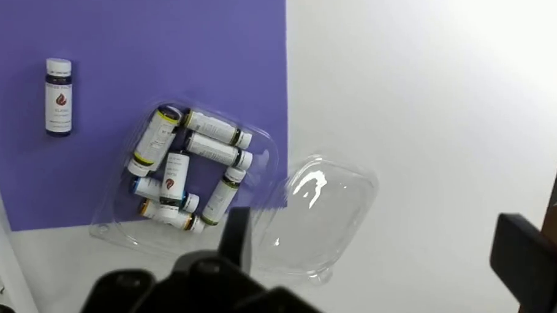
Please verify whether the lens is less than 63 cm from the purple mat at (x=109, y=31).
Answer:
yes
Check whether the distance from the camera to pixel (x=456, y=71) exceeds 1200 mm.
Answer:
no
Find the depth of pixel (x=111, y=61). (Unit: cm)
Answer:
47.9 cm
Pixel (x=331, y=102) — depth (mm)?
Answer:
544 mm
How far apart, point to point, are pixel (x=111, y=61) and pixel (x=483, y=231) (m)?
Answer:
0.562 m
